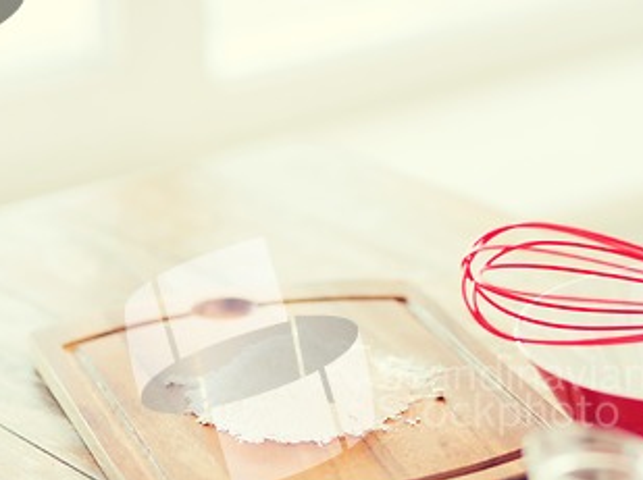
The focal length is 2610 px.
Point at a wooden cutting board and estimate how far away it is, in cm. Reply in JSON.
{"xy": [300, 474], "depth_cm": 162.0}
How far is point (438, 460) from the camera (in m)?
1.638
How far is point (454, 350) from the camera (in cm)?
182.8
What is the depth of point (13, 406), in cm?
177.1
